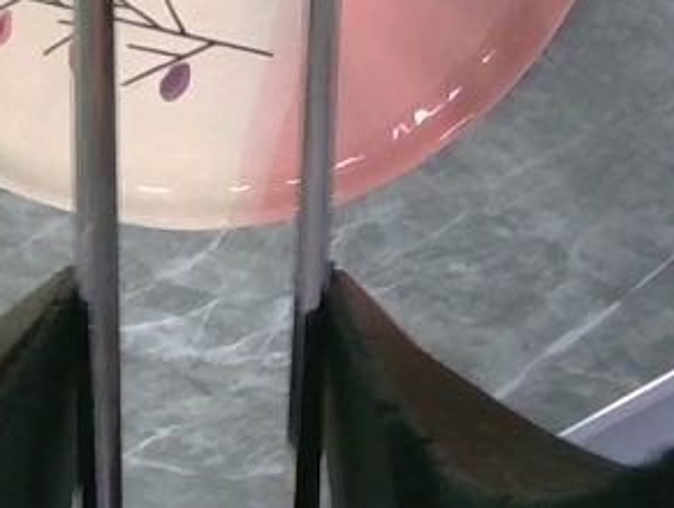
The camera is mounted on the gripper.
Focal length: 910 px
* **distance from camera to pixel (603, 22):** 24.8 centimeters
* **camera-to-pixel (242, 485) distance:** 37.2 centimeters
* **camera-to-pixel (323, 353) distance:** 12.0 centimeters
